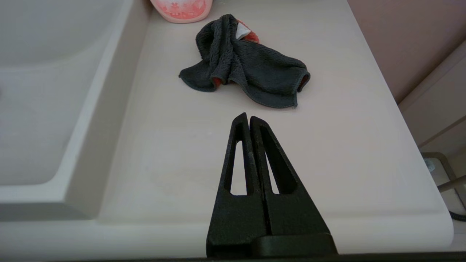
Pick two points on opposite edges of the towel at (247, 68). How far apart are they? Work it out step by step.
Real span ~ 16.5 cm
Edge pixels: (196, 44), (298, 92)
Span in the image = sqrt((298 - 196)**2 + (92 - 44)**2) = 113 px
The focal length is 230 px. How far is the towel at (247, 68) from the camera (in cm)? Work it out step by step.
Distance = focal length * real span / span in the image = 230 * 16.5 / 113 = 33.6 cm
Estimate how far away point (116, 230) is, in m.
0.242
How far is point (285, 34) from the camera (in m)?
0.396
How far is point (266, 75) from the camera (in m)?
0.323
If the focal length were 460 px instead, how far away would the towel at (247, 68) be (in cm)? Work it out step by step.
Distance = focal length * real span / span in the image = 460 * 16.5 / 113 = 67.2 cm
